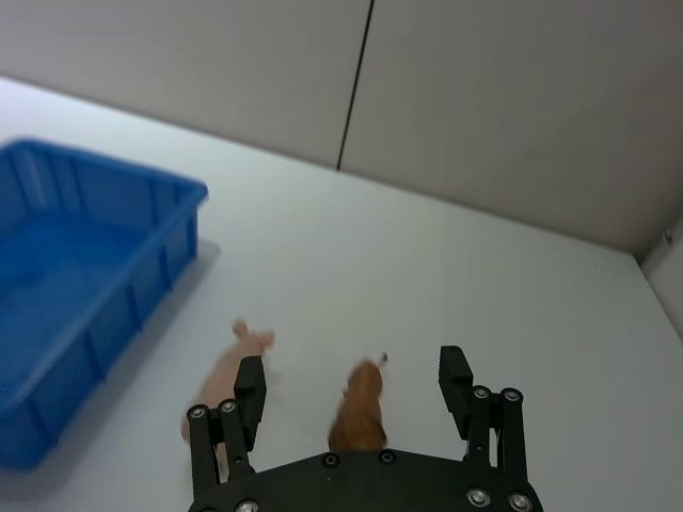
measured depth of the pig at (226,369) (cm) ... 26.8
distant one of point (343,463), point (537,370) ... point (537,370)
estimated depth of point (171,201) (cm) ... 37.8
3D dist point (599,373) to the pig at (226,369) (cm) ... 32.6
